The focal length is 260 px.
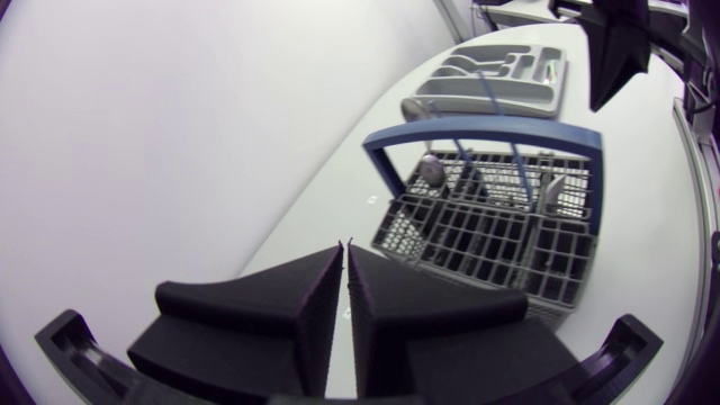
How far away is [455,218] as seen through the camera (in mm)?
238

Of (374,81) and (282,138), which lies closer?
(282,138)

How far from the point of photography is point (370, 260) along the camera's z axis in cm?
8.3

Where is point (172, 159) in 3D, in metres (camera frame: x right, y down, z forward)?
(-0.418, -0.058, 0.498)

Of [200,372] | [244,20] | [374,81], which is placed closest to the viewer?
[200,372]

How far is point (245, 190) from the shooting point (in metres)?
0.623

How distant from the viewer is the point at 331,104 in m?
0.759

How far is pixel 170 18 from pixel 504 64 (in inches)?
32.78

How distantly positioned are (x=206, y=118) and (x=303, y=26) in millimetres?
405

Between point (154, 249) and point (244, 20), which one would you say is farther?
point (244, 20)

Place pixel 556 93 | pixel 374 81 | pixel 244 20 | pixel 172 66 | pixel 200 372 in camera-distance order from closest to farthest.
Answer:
pixel 200 372, pixel 556 93, pixel 172 66, pixel 244 20, pixel 374 81

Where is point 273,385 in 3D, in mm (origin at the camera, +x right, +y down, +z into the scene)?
(-11, 29, 27)

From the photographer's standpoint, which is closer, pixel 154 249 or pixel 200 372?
pixel 200 372

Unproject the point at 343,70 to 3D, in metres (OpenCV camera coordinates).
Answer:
(-0.019, -0.370, 0.776)

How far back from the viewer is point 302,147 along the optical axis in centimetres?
71.4

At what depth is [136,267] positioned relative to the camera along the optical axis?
0.443m

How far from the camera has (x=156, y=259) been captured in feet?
1.573

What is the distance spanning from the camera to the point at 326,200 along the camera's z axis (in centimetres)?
61.0

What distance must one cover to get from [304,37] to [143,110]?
501 mm

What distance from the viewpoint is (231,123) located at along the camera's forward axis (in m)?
0.582

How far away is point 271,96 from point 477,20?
49.69 inches

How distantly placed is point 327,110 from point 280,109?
0.155 metres

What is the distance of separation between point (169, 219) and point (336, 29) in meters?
0.757
